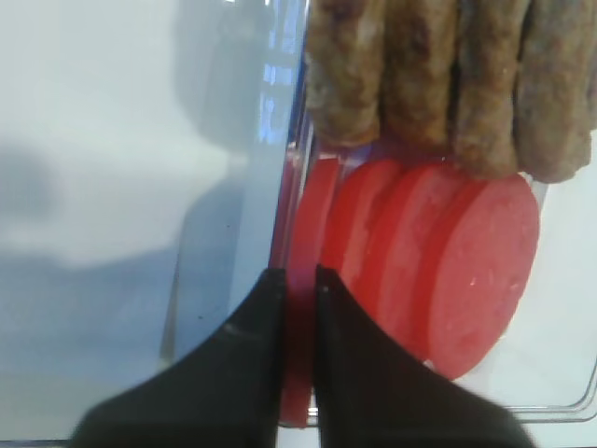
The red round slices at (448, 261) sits 0.154 meters from the camera.
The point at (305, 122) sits 0.129 meters from the camera.
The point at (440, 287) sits 0.154 meters from the camera.
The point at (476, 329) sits 0.184 meters from the camera.
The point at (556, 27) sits 0.119 meters from the camera.
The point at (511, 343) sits 0.225 meters from the camera.
